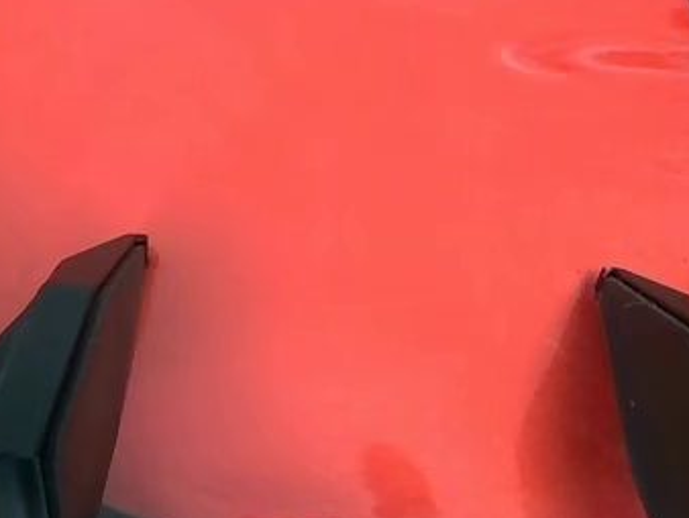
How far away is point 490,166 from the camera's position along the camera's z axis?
0.489 feet

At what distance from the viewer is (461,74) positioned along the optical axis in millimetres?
157

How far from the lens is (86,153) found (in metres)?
0.140

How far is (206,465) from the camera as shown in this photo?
0.400ft

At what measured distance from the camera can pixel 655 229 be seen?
14.7 centimetres

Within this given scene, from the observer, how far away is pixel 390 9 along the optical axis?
161 mm

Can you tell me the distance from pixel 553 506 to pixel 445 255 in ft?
0.143

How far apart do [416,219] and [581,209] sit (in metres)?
0.030

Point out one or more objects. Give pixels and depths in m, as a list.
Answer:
- paddle [325, 158]: 0.145 m

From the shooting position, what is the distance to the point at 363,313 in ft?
0.441

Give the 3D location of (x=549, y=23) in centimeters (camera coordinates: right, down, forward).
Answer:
(4.1, -4.8, 16.4)

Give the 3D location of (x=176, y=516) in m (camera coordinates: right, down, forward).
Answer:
(-0.025, 0.038, 0.119)

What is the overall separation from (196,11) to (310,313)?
6.5cm

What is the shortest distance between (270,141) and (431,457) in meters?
0.061

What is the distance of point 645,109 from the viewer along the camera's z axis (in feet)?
0.516
